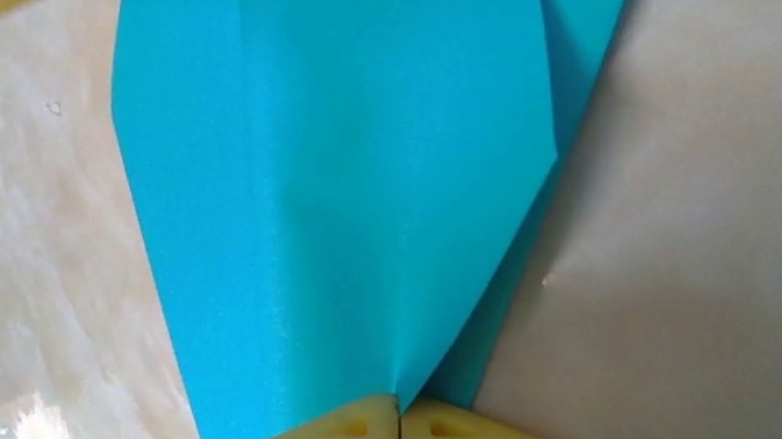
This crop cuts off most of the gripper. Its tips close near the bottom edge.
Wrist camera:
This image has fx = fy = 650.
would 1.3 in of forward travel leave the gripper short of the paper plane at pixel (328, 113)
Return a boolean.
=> False
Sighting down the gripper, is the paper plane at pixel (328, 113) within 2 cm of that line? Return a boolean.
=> False
